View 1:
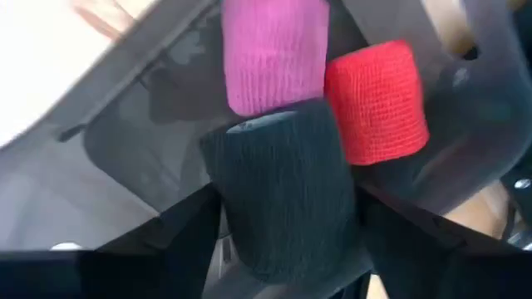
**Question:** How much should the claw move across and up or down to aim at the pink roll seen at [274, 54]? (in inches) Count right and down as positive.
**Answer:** (-0.3, -2.1)

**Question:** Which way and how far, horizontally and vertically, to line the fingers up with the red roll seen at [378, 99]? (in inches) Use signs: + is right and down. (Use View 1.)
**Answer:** (1.4, -1.4)

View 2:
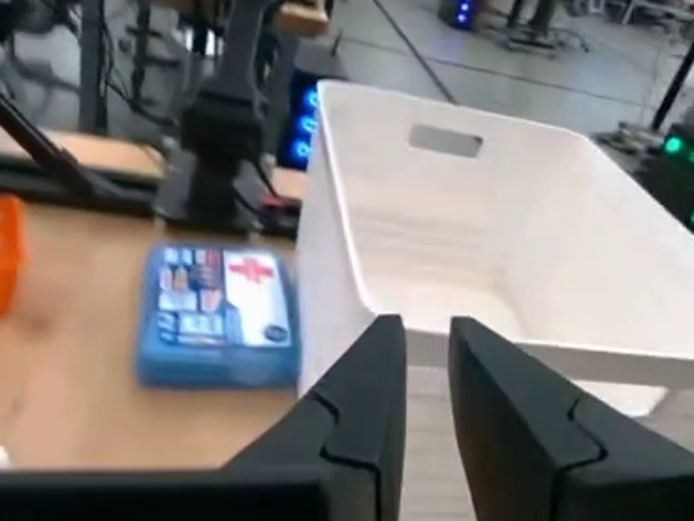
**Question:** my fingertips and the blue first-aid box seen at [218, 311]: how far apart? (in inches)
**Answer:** 17.5

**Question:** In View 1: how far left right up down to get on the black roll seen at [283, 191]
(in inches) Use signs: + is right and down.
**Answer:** (-0.2, -0.5)

